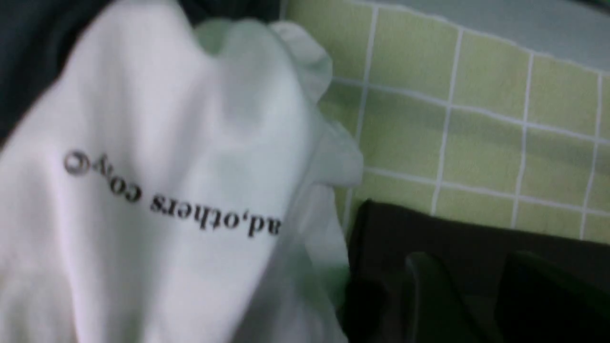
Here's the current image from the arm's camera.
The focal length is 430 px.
- distance from camera to the black shirt at <452, 238> in m?
- About 0.212m.
- Which has more distance from the camera: the spot at <352, 98> or the spot at <121, 244>?
- The spot at <352, 98>.
- please estimate depth for the spot at <299, 28>
Use m.
- About 0.157m.
- Please compare the spot at <236, 215> and the spot at <390, 106> and say which is nearer to the camera.
- The spot at <236, 215>.
